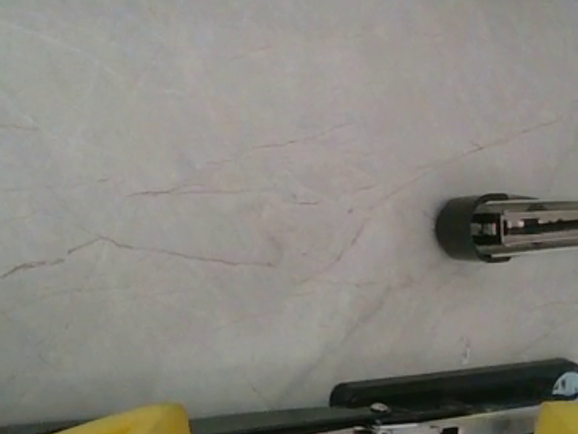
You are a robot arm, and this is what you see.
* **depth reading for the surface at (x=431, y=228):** 26 cm
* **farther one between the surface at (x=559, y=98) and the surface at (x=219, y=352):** the surface at (x=559, y=98)
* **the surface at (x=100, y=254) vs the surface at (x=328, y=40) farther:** the surface at (x=328, y=40)
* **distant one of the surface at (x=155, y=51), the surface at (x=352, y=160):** the surface at (x=352, y=160)
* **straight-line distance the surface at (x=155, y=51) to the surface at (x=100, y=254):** 7 cm
